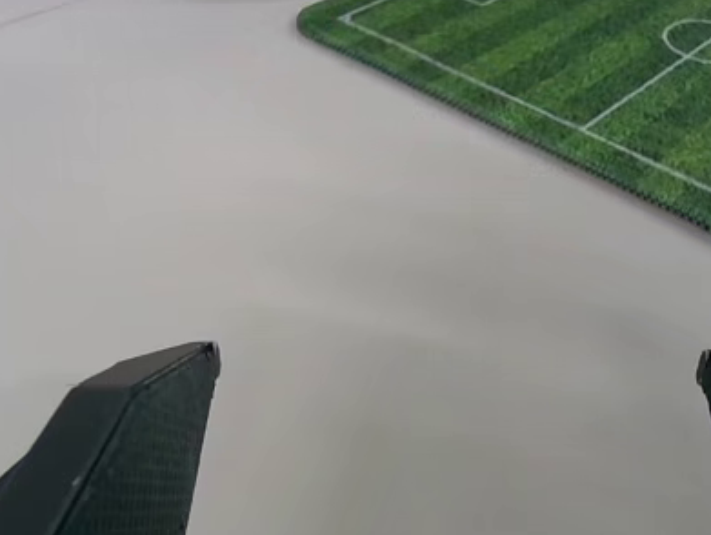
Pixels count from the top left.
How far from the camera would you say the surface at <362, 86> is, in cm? 24.1
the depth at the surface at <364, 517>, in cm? 12.0
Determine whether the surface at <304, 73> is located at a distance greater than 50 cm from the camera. no
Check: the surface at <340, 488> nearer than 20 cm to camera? yes
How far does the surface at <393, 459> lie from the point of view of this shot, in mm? 129
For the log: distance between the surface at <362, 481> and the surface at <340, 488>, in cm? 0.4
